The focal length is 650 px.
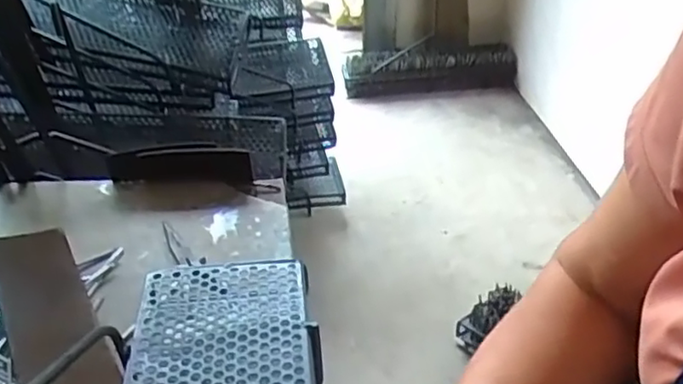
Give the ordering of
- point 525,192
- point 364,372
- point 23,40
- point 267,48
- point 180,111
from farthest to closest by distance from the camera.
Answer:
point 525,192 → point 267,48 → point 364,372 → point 180,111 → point 23,40

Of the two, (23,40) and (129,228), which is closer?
(129,228)

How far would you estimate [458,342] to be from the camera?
4.257 feet

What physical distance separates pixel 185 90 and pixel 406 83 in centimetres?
130.8

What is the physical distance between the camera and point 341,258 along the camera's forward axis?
156.0 centimetres

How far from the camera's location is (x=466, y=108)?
2.20 m

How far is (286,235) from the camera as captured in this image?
2.482 feet

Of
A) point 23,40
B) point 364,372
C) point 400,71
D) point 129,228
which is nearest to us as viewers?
point 129,228

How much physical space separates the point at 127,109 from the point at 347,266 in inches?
25.51

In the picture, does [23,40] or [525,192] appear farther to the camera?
[525,192]

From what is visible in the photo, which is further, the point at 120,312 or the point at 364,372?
the point at 364,372

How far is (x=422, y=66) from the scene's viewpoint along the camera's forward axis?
2281mm

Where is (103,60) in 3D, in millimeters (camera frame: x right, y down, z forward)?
(-379, -209, 1029)

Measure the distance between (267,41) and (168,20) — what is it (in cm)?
40.1

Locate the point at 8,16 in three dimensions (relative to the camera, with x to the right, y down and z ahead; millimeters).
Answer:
(-493, -260, 956)

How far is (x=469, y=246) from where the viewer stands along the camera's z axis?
1.57 metres

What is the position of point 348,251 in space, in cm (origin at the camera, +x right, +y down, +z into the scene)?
(1.8, 14.7, 158.4)

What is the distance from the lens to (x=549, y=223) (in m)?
1.60

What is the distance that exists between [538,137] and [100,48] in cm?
143.3

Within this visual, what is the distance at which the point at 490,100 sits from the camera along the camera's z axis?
226.3 cm

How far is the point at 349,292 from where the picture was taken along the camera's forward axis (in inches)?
56.90

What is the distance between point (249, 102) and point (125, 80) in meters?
0.39

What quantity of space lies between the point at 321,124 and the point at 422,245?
386mm
